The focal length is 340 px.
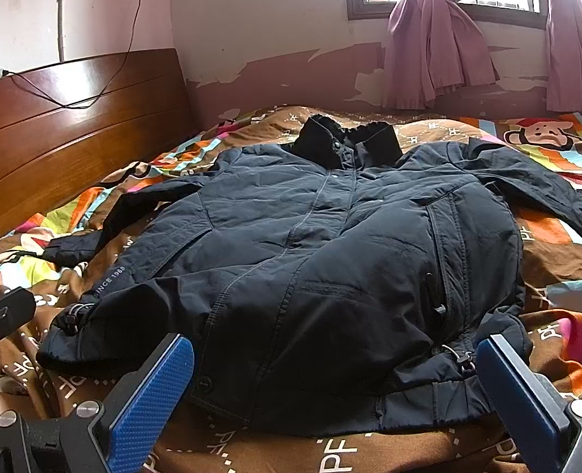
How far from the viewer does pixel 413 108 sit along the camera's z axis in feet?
4.090

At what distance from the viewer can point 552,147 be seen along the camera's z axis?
87.2cm

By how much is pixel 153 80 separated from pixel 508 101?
156.9 centimetres

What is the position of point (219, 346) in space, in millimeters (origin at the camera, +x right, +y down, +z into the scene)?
(-59, 88, 257)

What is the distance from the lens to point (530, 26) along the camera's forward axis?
958 millimetres

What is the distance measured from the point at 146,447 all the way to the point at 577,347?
14.62 inches

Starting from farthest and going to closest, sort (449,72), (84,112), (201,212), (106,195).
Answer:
(449,72), (84,112), (106,195), (201,212)

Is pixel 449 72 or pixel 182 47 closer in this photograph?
pixel 449 72

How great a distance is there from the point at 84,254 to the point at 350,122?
3.188ft

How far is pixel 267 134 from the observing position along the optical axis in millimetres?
1117

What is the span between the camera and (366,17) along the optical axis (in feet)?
3.950

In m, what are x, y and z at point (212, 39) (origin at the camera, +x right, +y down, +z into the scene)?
(-0.421, -0.973, 1.440)

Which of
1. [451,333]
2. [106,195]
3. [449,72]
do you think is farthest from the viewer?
[449,72]

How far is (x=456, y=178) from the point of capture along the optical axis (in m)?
0.452

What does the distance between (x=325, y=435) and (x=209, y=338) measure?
118mm

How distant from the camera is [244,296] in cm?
27.6

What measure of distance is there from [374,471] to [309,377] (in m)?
0.091

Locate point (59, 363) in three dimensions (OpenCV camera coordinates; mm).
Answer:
(-228, 118, 251)

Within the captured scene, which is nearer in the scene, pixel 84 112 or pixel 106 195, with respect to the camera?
pixel 106 195

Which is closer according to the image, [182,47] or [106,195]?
[106,195]

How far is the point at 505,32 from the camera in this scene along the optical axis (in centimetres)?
101.9

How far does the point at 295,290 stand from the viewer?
277 mm

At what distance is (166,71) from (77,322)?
1463 millimetres
